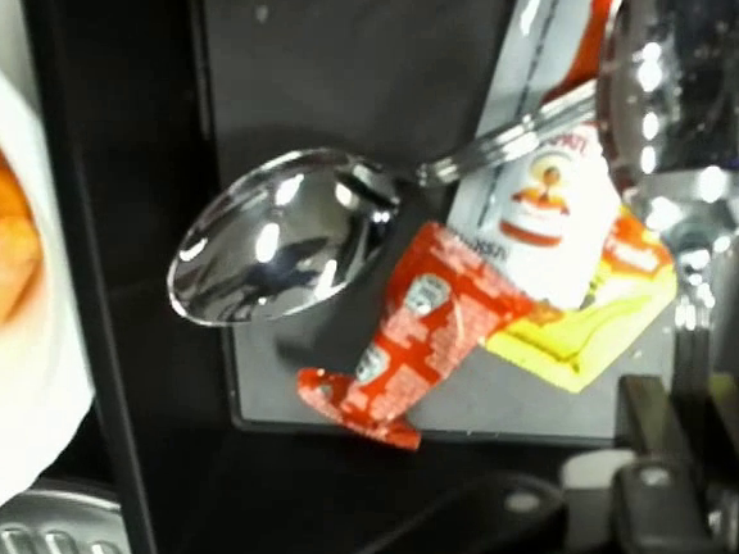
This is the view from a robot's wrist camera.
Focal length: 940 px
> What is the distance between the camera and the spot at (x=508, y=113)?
7.9 in
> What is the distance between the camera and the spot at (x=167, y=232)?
8.4 in
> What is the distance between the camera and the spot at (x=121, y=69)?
7.2 in
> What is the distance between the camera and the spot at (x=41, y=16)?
6.3 in
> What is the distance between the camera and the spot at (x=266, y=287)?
8.2 in
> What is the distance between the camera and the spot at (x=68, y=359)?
8.1 in
